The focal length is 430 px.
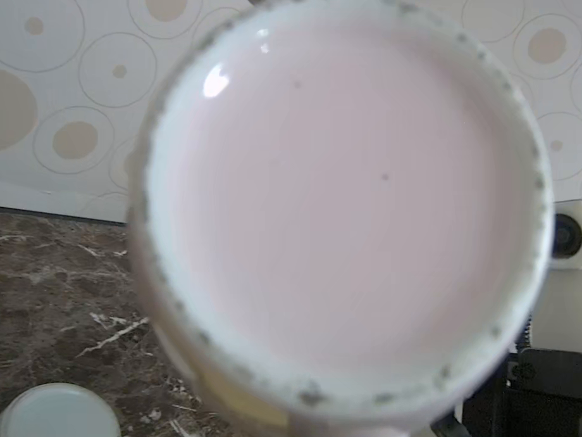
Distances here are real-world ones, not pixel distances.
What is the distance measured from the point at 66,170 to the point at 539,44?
0.760m

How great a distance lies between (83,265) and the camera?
0.598m

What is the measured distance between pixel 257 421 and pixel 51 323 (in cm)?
51.0

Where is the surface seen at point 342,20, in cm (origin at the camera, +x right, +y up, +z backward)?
(0.7, 2.4, -5.6)

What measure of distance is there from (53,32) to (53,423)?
1.406 ft

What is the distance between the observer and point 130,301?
59.5 centimetres

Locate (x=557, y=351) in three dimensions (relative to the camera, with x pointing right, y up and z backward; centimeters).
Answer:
(13.3, -6.2, -19.6)

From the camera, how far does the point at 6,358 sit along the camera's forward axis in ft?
1.390

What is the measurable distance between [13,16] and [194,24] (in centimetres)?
21.7

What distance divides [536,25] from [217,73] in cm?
79.6

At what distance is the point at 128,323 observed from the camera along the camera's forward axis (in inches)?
22.05

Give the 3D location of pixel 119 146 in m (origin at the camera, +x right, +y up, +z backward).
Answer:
(-0.256, 0.101, -0.690)

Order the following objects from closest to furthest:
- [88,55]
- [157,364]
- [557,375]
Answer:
[557,375], [157,364], [88,55]

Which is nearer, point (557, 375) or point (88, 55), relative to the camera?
point (557, 375)

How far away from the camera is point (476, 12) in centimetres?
71.8

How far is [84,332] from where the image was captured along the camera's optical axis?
50.5cm

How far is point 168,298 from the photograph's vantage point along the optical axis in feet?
0.161

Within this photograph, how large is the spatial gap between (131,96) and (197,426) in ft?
1.414

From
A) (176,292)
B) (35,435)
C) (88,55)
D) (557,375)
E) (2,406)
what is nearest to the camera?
(176,292)

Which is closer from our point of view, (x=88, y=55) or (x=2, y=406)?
(x=2, y=406)

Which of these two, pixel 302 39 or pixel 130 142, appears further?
pixel 130 142

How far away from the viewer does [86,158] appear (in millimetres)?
667

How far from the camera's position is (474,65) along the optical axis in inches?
2.14
